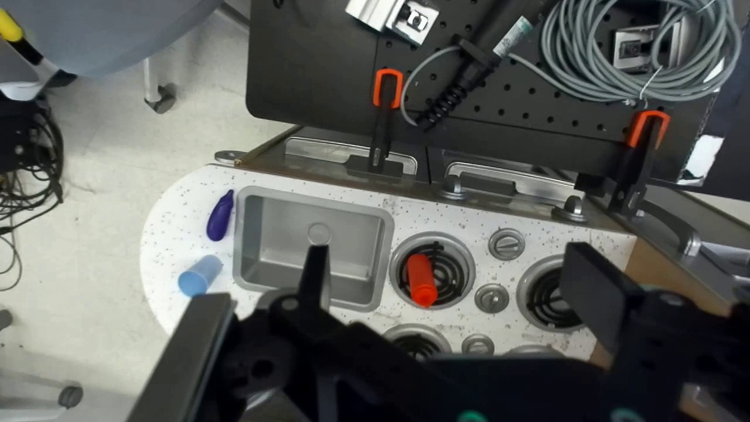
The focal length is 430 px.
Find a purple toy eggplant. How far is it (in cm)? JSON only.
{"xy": [217, 226], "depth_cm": 66.9}
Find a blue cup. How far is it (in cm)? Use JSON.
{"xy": [196, 279], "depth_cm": 65.2}
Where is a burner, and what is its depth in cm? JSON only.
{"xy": [449, 255], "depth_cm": 66.1}
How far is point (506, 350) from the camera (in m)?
0.702
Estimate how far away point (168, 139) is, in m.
1.240
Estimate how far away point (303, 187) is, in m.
0.659
